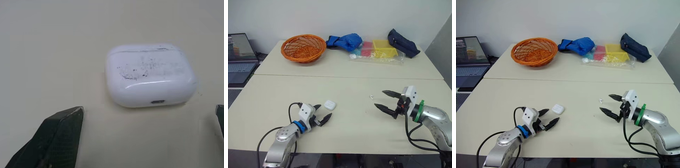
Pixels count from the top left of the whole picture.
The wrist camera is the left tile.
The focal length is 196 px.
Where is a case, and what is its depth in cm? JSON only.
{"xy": [149, 75], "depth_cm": 10.2}
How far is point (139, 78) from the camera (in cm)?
9.9
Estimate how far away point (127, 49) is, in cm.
11.3
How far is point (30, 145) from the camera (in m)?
0.063
